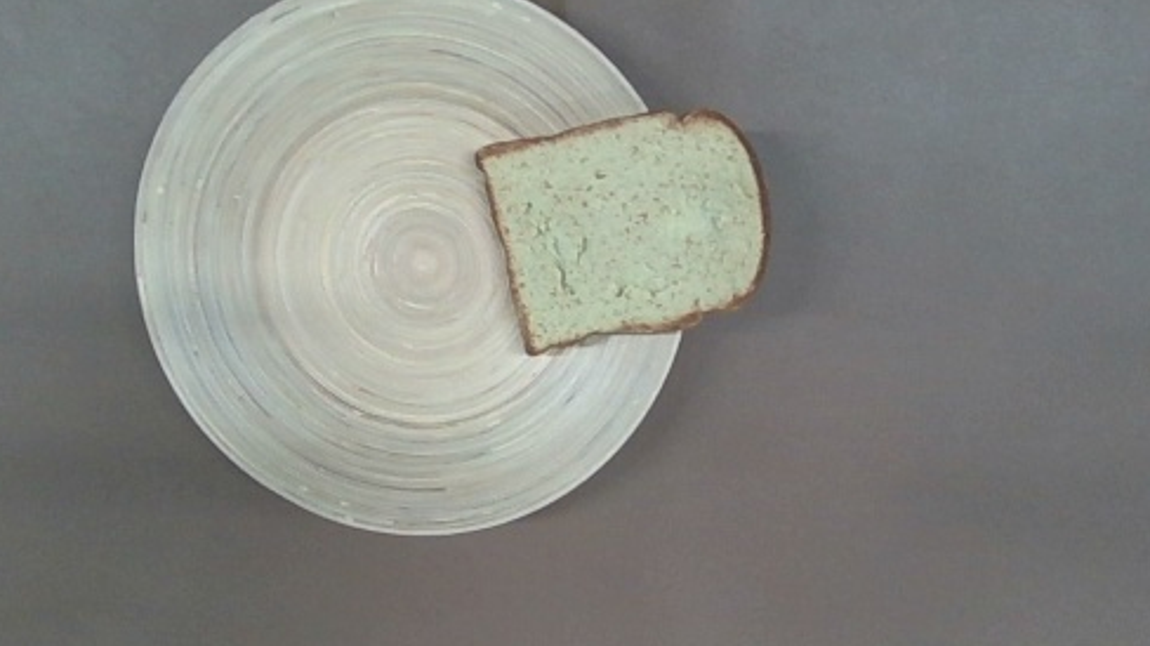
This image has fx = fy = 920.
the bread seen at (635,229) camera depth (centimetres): 47
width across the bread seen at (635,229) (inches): 6
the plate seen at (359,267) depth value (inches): 21
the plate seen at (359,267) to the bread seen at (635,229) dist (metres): 0.16
